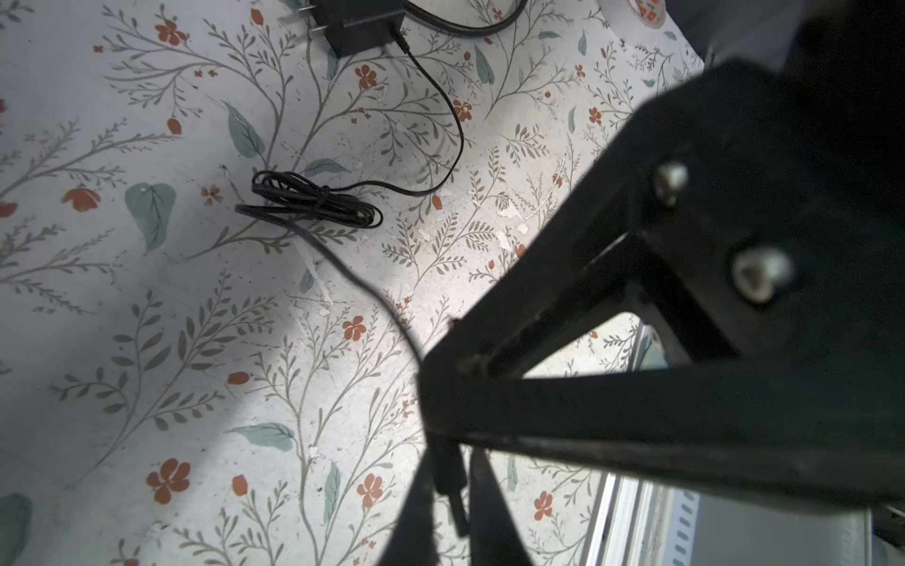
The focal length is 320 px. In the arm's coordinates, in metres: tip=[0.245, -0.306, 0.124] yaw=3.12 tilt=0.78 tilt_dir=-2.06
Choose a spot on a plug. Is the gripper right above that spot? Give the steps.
Plug: pixel (451, 482)
Going straight down, the gripper lands at: (373, 411)
Gap right in the picture: about -0.008 m, after correcting for the viewing angle (in raw pixels, the point is right of the landing spot)
Gap up in the picture: about 0.003 m
Picture right, in the arm's axes = (cos(yaw), sin(yaw)) = (cos(3.12), sin(3.12)) = (-1.000, 0.022)
Picture up, in the arm's axes = (-sin(yaw), cos(yaw)) = (-0.022, -1.000)
Move = gap right * picture right + gap up * picture up = -0.008 * (-1.000, 0.022) + 0.003 * (-0.022, -1.000) = (0.008, -0.003) m
Goal = tip + move = (0.245, -0.306) + (0.008, -0.003) = (0.253, -0.309) m
Length of the move = sqrt(0.008^2 + (-0.003)^2) = 0.009 m
Lined up (within 0.02 m)? 0.009 < 0.02, so yes
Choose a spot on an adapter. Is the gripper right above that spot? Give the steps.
Adapter: pixel (357, 24)
Going straight down, the gripper lands at: (373, 411)
Gap right in the picture: about -0.029 m
Gap up in the picture: about 0.218 m
Picture right, in the arm's axes = (cos(yaw), sin(yaw)) = (cos(3.12), sin(3.12)) = (-1.000, 0.022)
Picture up, in the arm's axes = (-sin(yaw), cos(yaw)) = (-0.022, -1.000)
Move = gap right * picture right + gap up * picture up = -0.029 * (-1.000, 0.022) + 0.218 * (-0.022, -1.000) = (0.024, -0.219) m
Goal = tip + move = (0.245, -0.306) + (0.024, -0.219) = (0.269, -0.525) m
Length of the move = sqrt(0.024^2 + (-0.219)^2) = 0.220 m
Lined up (within 0.02 m)? 0.220 >= 0.02, so no
